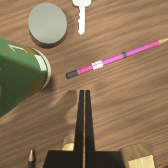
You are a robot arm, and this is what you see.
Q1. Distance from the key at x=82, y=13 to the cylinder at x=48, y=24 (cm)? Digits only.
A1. 4.7

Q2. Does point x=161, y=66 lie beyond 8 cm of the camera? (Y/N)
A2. Y

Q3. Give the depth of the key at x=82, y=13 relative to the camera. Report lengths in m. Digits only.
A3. 0.153

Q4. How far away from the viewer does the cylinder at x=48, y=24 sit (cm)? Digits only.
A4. 13.7

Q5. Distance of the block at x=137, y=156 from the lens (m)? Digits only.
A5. 0.168

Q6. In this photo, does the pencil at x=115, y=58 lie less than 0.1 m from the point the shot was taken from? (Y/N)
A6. N

